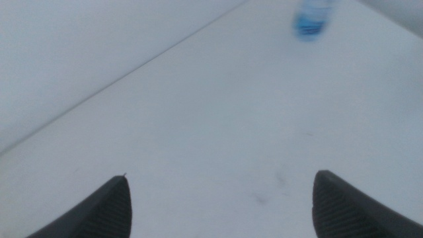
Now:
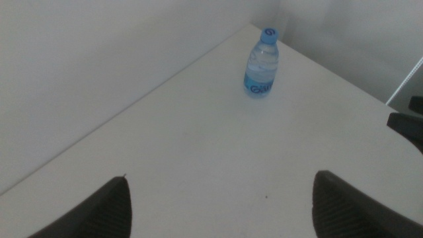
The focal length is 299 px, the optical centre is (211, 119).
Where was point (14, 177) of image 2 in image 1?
[67, 107]
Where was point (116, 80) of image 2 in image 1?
[164, 16]
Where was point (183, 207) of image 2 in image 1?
[228, 142]
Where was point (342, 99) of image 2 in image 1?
[397, 44]
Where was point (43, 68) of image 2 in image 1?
out of view
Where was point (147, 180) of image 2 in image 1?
[192, 116]
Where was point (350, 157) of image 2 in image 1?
[403, 101]
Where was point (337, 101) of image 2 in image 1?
[391, 46]
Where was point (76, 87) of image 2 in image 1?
[127, 18]
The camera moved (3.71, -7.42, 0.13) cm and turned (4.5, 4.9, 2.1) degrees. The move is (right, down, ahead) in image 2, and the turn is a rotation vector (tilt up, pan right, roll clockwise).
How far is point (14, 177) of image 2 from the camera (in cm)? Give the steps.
Same point in image 1: (67, 107)
Lens distortion: small
Corrected for the turn = (67, 107) rotated by (-4.5, -4.9, -2.1) degrees = (34, 137)
Shift in y = 137 - 177 = -40 px
Pixels from centre = 137 - 119 = 18 px
Depth = (focal length · move down - pixels from centre · move ahead) / shift = (299 · (-7.42) - 18 · 0.13) / (-40) = (-2218.58 - 2.34) / (-40) = -2220.92 / (-40) = 55.5 cm
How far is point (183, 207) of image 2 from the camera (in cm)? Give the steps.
Same point in image 1: (228, 142)
Lens distortion: small
Corrected for the turn = (228, 142) rotated by (-4.5, -4.9, -2.1) degrees = (204, 166)
Shift in y = 166 - 207 = -41 px
Pixels from centre = 166 - 119 = 47 px
Depth = (focal length · move down - pixels from centre · move ahead) / shift = (299 · (-7.42) - 47 · 0.13) / (-41) = (-2218.58 - 6.11) / (-41) = -2224.69 / (-41) = 54.3 cm
